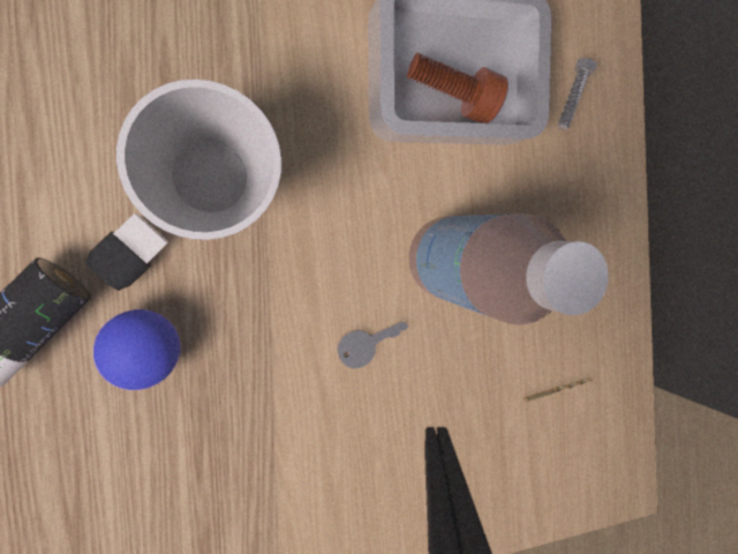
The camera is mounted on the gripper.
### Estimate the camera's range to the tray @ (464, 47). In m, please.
The depth of the tray @ (464, 47) is 0.33 meters.

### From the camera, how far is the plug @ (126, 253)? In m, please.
Measured from the camera, the plug @ (126, 253) is 0.28 meters away.

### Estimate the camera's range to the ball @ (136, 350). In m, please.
The range from the camera to the ball @ (136, 350) is 0.26 meters.

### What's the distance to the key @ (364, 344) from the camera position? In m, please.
Relative to the camera, the key @ (364, 344) sits at a depth of 0.33 meters.

